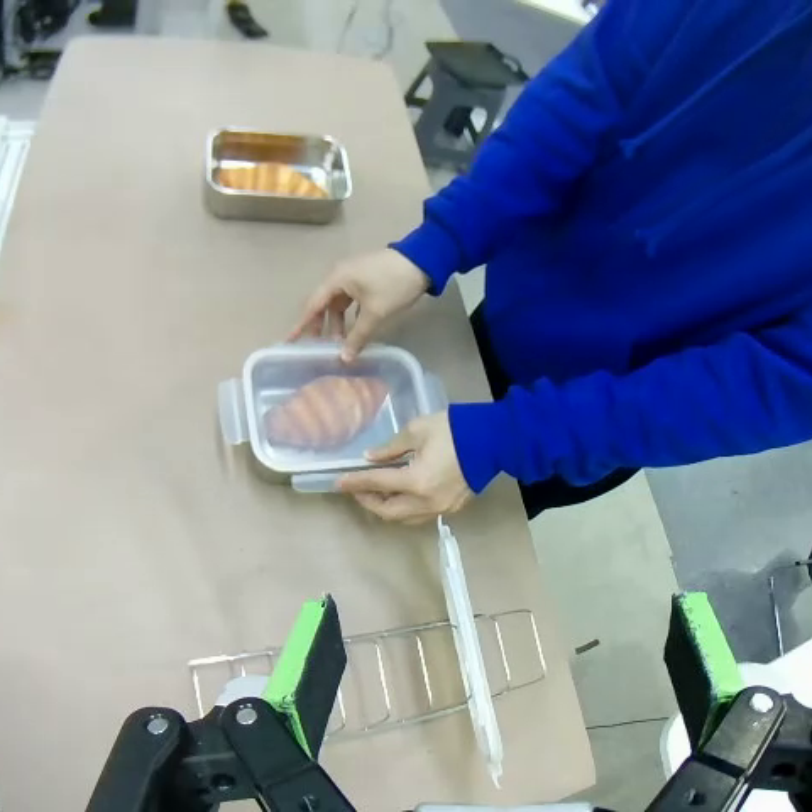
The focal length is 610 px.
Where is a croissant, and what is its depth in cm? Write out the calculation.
Location: (334, 406)
Edge pixels: (266, 412), (376, 412)
Span in the image = 376 - 266 = 110 px
Physical span ≈ 11.7 cm
Depth = focal length · physical span / span in the image = 610 · 11.7 / 110 = 64.9 cm
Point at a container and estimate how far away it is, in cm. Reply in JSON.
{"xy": [263, 176], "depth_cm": 71.8}
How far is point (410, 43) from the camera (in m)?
2.603
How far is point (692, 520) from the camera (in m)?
2.079
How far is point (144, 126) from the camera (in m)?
0.725
